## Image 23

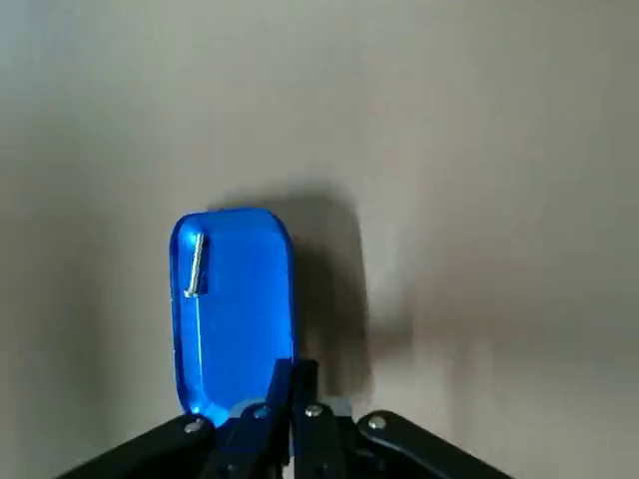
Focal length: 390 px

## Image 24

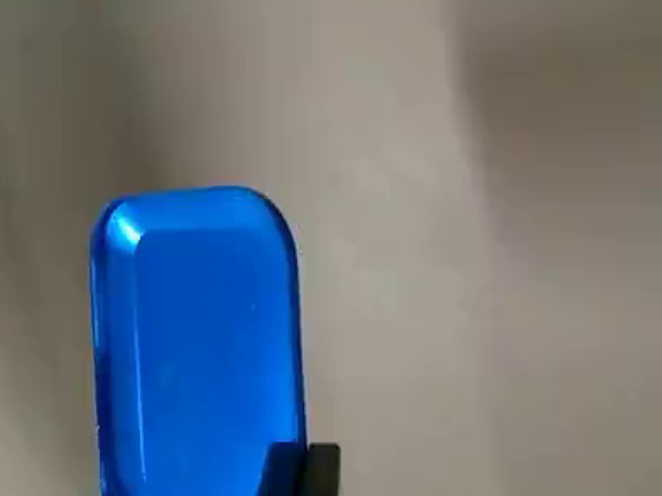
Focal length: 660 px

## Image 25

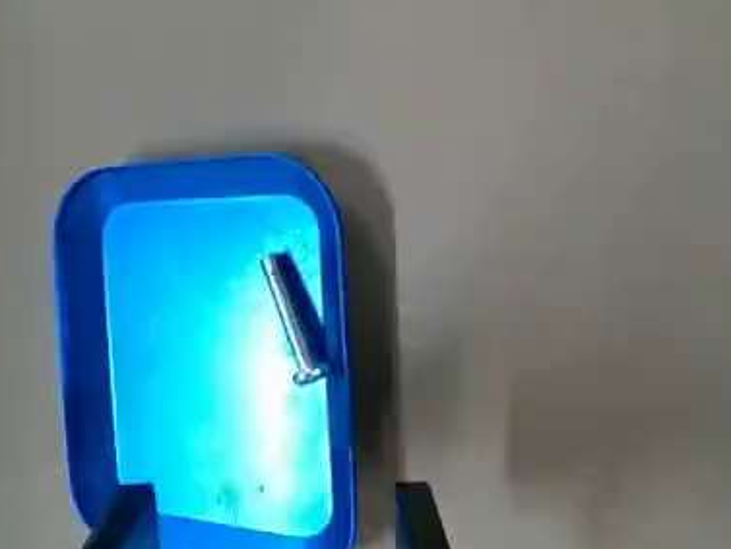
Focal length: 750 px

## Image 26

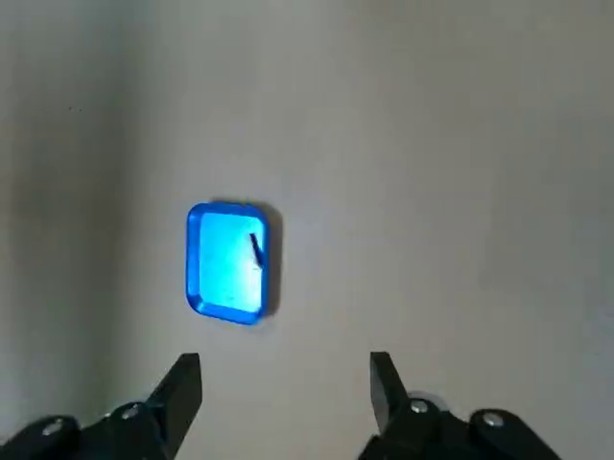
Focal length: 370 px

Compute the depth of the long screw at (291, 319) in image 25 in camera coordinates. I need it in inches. 7.1 inches.
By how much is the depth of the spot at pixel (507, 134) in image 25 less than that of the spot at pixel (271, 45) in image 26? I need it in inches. 5.7 inches.
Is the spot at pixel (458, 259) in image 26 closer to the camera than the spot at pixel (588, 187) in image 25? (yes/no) No.
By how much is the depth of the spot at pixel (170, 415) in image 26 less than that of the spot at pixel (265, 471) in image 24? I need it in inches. 0.9 inches.
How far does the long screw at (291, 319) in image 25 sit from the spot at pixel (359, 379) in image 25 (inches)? 1.0 inches.
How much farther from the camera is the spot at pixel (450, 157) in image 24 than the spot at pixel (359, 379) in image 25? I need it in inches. 3.4 inches.
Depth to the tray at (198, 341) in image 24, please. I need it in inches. 6.6 inches.
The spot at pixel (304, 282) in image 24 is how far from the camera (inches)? 13.4 inches.
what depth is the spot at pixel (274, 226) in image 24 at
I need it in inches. 6.5 inches.
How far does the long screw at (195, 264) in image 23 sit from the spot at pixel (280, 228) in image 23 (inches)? 1.6 inches.
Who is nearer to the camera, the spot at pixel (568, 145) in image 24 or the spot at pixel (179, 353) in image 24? The spot at pixel (179, 353) in image 24.
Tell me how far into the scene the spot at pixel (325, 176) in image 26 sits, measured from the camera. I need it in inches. 12.0 inches.
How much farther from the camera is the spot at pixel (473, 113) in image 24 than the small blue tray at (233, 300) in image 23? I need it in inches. 3.8 inches.
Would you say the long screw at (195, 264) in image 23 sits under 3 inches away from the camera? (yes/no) No.
